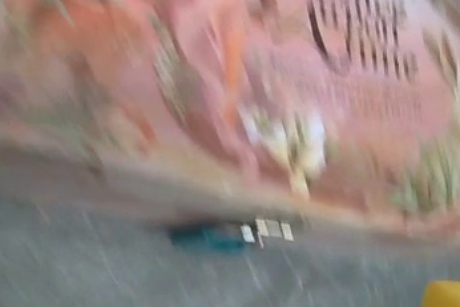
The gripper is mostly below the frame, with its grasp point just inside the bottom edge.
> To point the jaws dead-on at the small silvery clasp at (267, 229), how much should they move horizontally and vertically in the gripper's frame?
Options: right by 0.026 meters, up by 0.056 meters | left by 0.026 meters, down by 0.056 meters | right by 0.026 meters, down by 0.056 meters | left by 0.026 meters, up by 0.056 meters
right by 0.026 meters, down by 0.056 meters
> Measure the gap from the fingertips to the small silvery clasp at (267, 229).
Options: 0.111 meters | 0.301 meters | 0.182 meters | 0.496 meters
0.111 meters
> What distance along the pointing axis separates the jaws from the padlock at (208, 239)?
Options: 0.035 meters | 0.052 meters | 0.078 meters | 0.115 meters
0.115 meters
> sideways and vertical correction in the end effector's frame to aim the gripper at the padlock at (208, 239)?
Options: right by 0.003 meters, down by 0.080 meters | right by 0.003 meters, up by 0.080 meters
right by 0.003 meters, down by 0.080 meters
